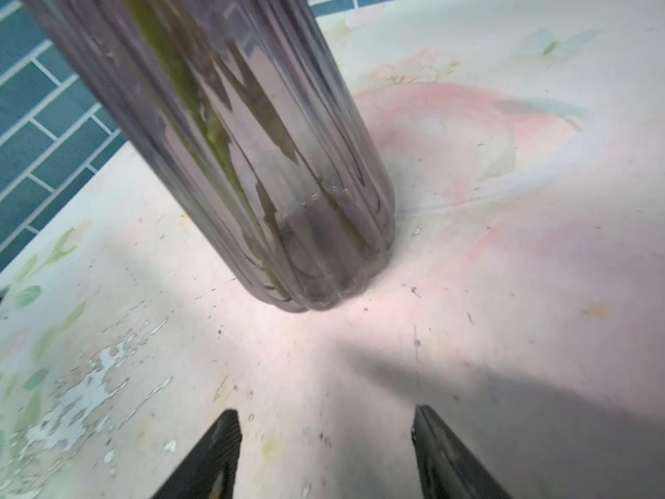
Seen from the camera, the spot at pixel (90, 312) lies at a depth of 0.25 m.
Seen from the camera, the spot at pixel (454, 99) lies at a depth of 0.22 m.
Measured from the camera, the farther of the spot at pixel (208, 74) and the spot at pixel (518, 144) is the spot at pixel (518, 144).
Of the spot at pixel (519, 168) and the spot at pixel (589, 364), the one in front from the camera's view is the spot at pixel (589, 364).
